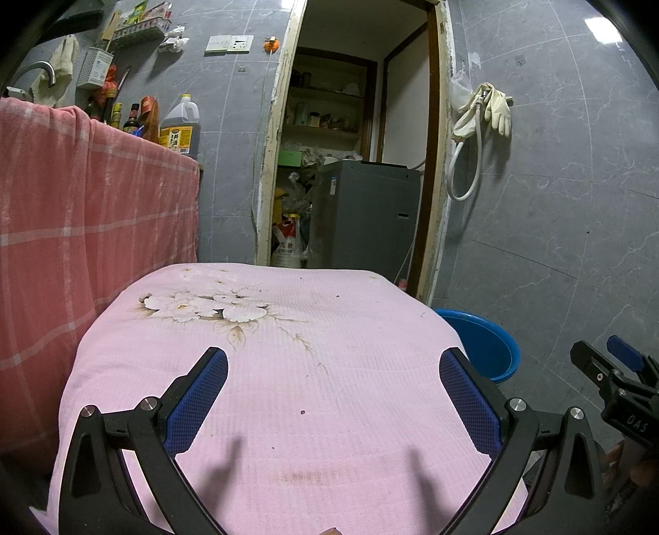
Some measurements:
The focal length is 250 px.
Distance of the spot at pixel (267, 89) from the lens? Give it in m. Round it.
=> The camera is 0.68 metres from the spot at pixel (267, 89).
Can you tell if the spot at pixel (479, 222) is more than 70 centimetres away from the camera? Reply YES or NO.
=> YES
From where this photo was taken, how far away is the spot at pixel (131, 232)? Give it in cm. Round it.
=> Around 32 centimetres.
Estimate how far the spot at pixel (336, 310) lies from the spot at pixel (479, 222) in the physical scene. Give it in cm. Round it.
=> That's roughly 89 centimetres.
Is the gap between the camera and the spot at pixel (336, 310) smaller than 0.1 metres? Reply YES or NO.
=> NO
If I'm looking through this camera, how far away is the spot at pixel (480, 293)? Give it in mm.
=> That's 910 millimetres.
